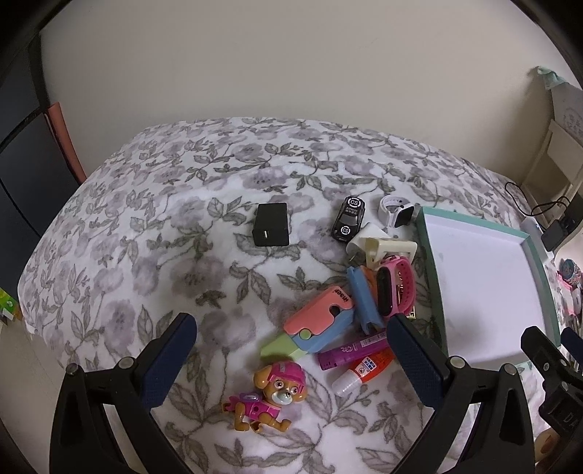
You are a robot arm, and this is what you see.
Along the camera's axes, how far is it from the toy dog at x=282, y=380 to the black charger cube at x=270, y=228 in each of left/right, up/down and forward/back?
[A] left by 17 millimeters; down by 131 millimeters; forward by 95 millimeters
[B] left by 17 millimeters; up by 131 millimeters; forward by 95 millimeters
Answer: [B] left by 17 millimeters; up by 131 millimeters; forward by 95 millimeters
would the black toy car travel farther from the camera or closer to it on its way to the toy dog?
[A] farther
[B] closer
Answer: [B] closer
Is the gripper opening of 62 millimeters wide enough to fit around the black charger cube at x=270, y=228?
[A] No
[B] Yes
Answer: [B] Yes
To head to the black toy car, should the toy dog move down or up in the image?
[A] down
[B] up
Answer: [B] up
